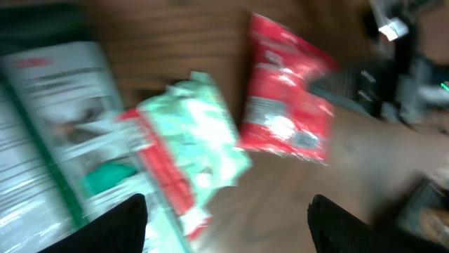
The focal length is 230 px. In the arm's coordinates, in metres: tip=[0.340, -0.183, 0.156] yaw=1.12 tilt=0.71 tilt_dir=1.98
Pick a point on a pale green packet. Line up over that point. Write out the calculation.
Pale green packet: at (186, 113)
Going straight down, the gripper lands at: (150, 166)
Gap right in the picture ~ 0.032 m
Gap up in the picture ~ 0.055 m
Picture right, in the arm's axes = (cos(yaw), sin(yaw)) = (cos(1.12), sin(1.12)) = (0.436, 0.900)
Picture up, in the arm's axes = (-sin(yaw), cos(yaw)) = (-0.900, 0.436)
Move = gap right * picture right + gap up * picture up = 0.032 * (0.436, 0.900) + 0.055 * (-0.900, 0.436) = (-0.036, 0.053) m
Target = tip + move = (0.340, -0.183) + (-0.036, 0.053) = (0.304, -0.130) m
Length of the move = sqrt((-0.036)**2 + 0.053**2) = 0.064 m
Lined up to begin with (within 0.02 m)? 0.064 >= 0.02, so no
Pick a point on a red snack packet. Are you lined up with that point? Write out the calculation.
Red snack packet: at (285, 126)
Going straight down, the gripper lands at: (150, 166)
Gap right in the picture ~ 0.164 m
Gap up in the picture ~ 0.045 m
Picture right, in the arm's axes = (cos(yaw), sin(yaw)) = (cos(1.12), sin(1.12)) = (0.436, 0.900)
Picture up, in the arm's axes = (-sin(yaw), cos(yaw)) = (-0.900, 0.436)
Move = gap right * picture right + gap up * picture up = 0.164 * (0.436, 0.900) + 0.045 * (-0.900, 0.436) = (0.031, 0.167) m
Target = tip + move = (0.340, -0.183) + (0.031, 0.167) = (0.371, -0.016) m
Length of the move = sqrt(0.031**2 + 0.167**2) = 0.170 m
Lined up (within 0.02 m)? 0.170 >= 0.02, so no
